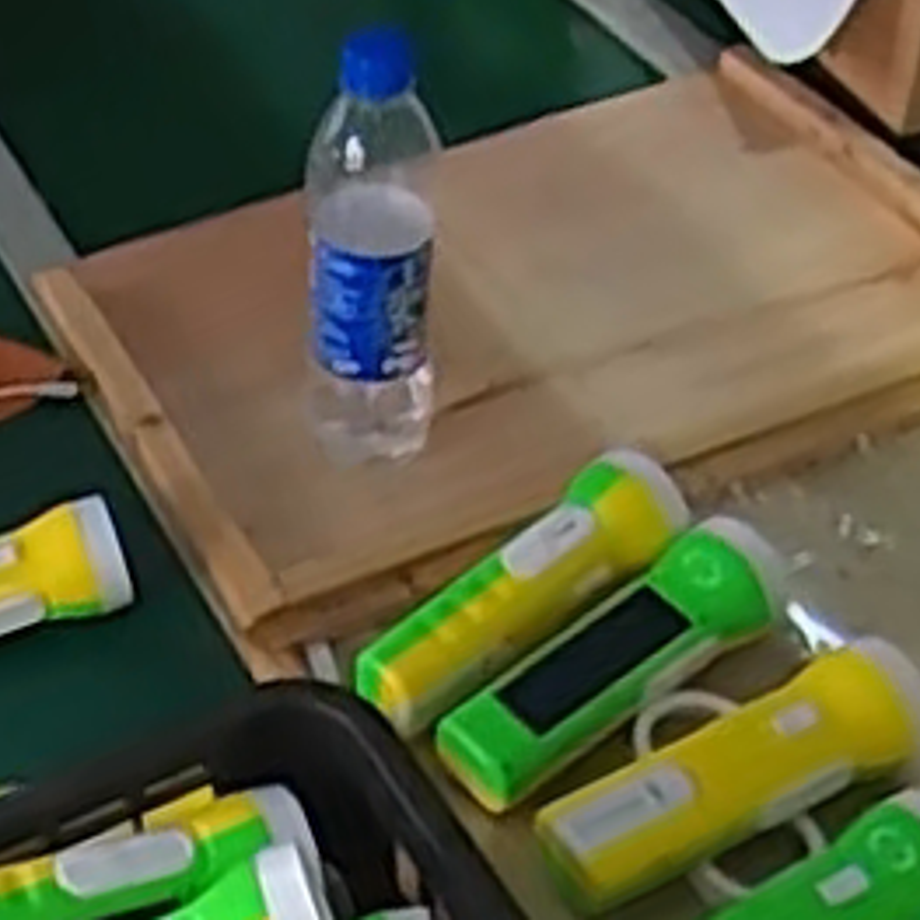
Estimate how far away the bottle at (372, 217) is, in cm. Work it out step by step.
Endpoints: (375, 26), (364, 457)
True span ≈ 20.2 cm
Span in the image = √((375 - 364)² + (457 - 26)²) = 431 px
Focal length ≈ 1970 px
Distance from the camera = focal length · true span / span in the image = 1970 · 20.2 / 431 = 92.3 cm
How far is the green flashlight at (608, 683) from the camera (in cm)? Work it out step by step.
Endpoints: (459, 785), (772, 548)
True span ≈ 16.7 cm
Span in the image = √((772 - 459)² + (785 - 548)²) = 393 px
Distance from the camera = focal length · true span / span in the image = 1970 · 16.7 / 393 = 83.7 cm
